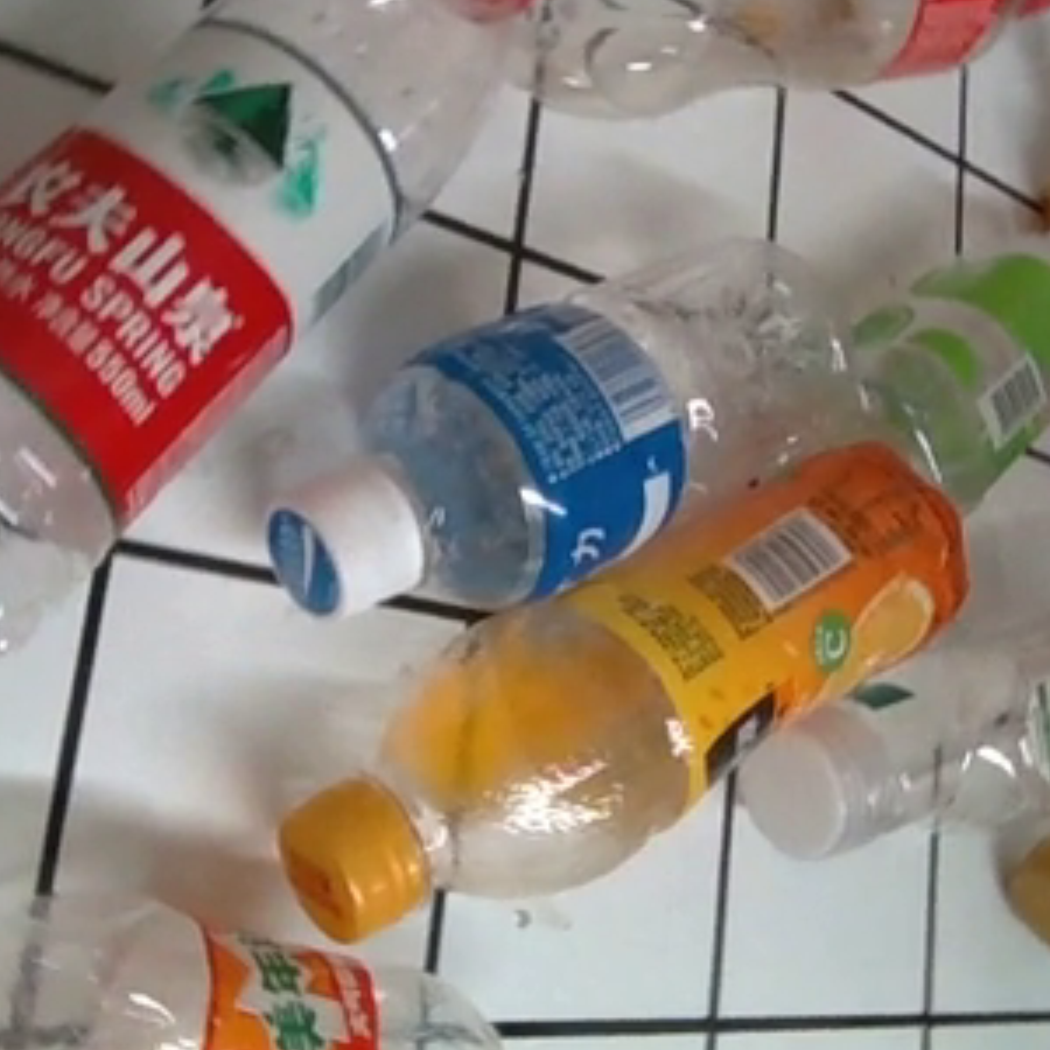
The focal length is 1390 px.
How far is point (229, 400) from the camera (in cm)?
26.2
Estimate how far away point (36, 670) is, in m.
0.286
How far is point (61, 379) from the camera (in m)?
0.232
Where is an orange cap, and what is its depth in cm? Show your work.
Pixel: (358, 869)
Endpoints: (320, 792), (387, 927)
Apparent size = √((387 - 320)² + (927 - 792)²) = 151 px
Real size ≈ 3.0 cm
Distance from the camera = focal length · real size / apparent size = 1390 · 3.0 / 151 = 27.6 cm
